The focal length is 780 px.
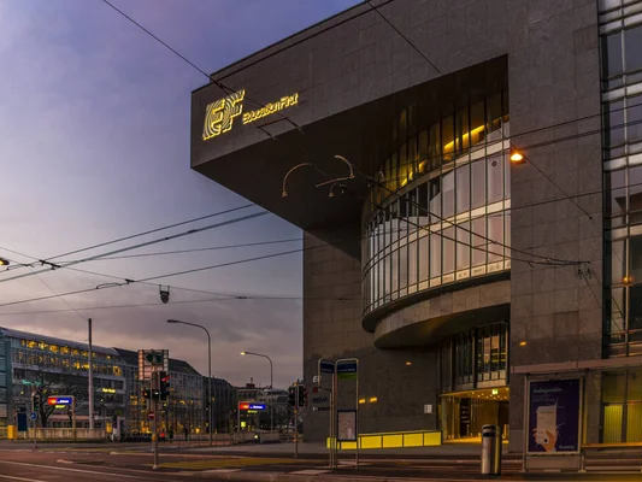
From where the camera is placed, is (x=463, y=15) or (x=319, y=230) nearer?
(x=463, y=15)

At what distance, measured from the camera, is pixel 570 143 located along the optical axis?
30.9m

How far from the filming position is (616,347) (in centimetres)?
2888

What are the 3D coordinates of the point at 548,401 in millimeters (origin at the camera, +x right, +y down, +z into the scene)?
(5606, 3959, 19128)

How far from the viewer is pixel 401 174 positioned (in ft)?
138

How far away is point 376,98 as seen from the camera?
122 feet

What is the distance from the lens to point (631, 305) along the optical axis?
28.6 meters

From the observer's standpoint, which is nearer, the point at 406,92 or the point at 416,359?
the point at 406,92

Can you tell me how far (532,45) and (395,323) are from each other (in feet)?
59.3

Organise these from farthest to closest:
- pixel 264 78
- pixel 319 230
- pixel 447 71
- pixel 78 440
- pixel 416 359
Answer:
pixel 78 440 → pixel 319 230 → pixel 416 359 → pixel 264 78 → pixel 447 71

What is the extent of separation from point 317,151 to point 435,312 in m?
11.3

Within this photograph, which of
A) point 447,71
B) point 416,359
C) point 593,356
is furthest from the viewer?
point 416,359

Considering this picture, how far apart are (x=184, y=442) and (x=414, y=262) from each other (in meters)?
46.7

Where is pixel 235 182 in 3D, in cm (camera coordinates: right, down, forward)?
(-543, -371, 4939)

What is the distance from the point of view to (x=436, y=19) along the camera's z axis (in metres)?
35.4

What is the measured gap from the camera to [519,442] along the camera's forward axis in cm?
3000

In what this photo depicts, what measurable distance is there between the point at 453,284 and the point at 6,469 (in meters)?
20.5

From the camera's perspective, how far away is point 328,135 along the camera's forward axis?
135 ft

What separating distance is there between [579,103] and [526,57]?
10.8ft

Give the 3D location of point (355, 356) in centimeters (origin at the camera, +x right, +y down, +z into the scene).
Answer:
(260, 857, 5793)

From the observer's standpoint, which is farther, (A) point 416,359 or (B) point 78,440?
(B) point 78,440

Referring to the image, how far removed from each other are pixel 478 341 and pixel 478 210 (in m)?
9.37

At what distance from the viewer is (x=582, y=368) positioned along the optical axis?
18.7 metres
